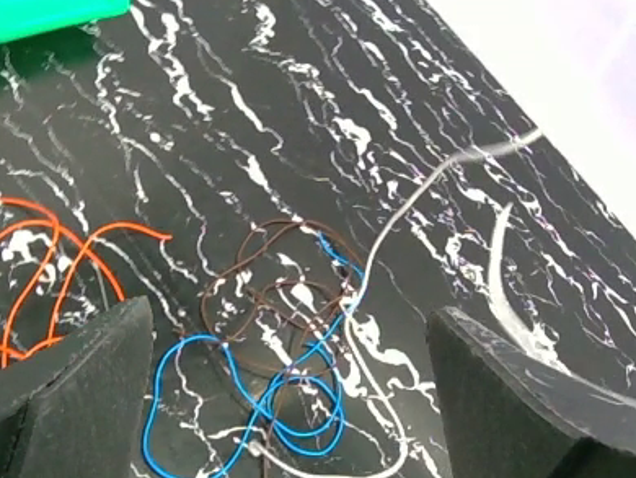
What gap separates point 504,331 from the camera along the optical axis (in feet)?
1.858

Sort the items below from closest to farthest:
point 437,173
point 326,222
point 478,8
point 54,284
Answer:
point 54,284 → point 326,222 → point 437,173 → point 478,8

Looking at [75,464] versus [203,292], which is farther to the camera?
[203,292]

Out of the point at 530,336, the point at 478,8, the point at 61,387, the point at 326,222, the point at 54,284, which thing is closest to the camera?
the point at 61,387

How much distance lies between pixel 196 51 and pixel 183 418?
12.59 inches

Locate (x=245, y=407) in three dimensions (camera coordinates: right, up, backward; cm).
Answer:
(-4.8, -11.1, -41.9)

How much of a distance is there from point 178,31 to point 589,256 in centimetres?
47.5

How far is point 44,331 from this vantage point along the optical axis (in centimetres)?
38.1

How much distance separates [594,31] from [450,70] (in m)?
0.165

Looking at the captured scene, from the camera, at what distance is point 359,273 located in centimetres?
51.9

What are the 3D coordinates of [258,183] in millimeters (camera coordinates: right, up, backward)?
(-48, 45, -515)

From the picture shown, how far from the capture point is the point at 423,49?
2.371 ft

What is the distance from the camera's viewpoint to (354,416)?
1.490 feet

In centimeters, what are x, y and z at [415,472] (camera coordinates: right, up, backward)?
(6.9, -16.7, -45.5)

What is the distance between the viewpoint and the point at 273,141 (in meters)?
0.545

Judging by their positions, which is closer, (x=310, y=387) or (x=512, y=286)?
(x=310, y=387)

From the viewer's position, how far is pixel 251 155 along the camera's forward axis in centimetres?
52.7

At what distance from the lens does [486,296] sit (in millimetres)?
578

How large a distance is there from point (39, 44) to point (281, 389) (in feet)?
1.042

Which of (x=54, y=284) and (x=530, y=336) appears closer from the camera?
(x=54, y=284)

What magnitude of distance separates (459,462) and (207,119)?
0.439m

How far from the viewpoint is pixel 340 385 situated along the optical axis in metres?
0.457

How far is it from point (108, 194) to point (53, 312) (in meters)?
0.097
